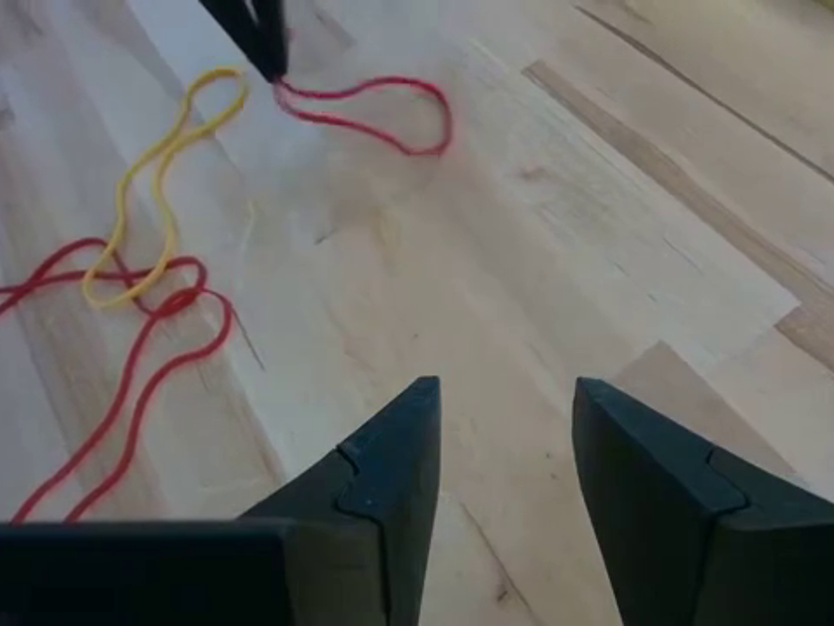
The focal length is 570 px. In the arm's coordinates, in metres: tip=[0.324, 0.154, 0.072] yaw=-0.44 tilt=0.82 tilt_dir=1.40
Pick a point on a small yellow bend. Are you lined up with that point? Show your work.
Small yellow bend: pixel (178, 139)
Spot straight below the gripper: (568, 471)
Offset right in the image ≈ -0.185 m
Offset up in the image ≈ 0.170 m
Image right, in the arm's axes = (cos(yaw), sin(yaw)) = (cos(-0.44), sin(-0.44)) = (0.905, -0.426)
Image up, in the arm's axes = (-sin(yaw), cos(yaw)) = (0.426, 0.905)
Move = offset right · image right + offset up · image up = -0.185 · (0.905, -0.426) + 0.170 · (0.426, 0.905) = (-0.095, 0.233) m
Goal = tip + move = (0.324, 0.154) + (-0.095, 0.233) = (0.229, 0.387) m
Distance to move = √((-0.095)² + 0.233²) = 0.252 m
Lined up (within 0.02 m)? 0.252 ≥ 0.02, so no
